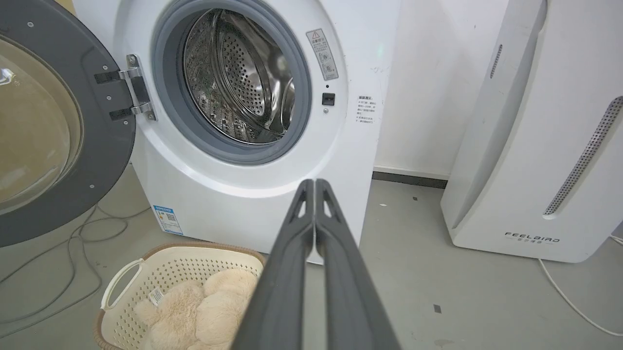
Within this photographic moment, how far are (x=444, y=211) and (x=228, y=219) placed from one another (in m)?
0.724

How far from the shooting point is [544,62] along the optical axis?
1.419 feet

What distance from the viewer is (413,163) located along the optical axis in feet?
3.188

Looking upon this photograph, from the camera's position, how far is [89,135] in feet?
1.486

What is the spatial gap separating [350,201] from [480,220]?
0.420 meters

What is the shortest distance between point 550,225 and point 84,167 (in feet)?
3.646

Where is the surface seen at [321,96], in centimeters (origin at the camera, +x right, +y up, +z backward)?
(2.0, 13.9, -43.3)

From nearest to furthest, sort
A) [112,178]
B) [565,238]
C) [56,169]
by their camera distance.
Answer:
[56,169] → [112,178] → [565,238]

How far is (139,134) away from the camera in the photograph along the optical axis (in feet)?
1.832

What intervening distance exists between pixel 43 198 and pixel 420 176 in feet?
3.667

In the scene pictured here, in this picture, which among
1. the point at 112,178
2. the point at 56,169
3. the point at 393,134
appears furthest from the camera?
the point at 393,134

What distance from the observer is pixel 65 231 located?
0.800 m

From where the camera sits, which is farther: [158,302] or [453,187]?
[453,187]

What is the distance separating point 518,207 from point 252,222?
2.271ft

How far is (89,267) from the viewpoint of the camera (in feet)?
2.220

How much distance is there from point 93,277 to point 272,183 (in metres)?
0.595

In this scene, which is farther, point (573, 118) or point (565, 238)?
point (565, 238)

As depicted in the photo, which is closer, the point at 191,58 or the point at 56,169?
the point at 56,169

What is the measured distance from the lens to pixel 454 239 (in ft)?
2.398

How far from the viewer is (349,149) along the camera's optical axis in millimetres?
453

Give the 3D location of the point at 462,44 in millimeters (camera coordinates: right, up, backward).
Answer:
(475, 402, -734)

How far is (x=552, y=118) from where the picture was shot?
0.472m

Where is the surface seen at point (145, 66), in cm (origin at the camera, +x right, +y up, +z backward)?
(-34.1, 22.0, -48.4)
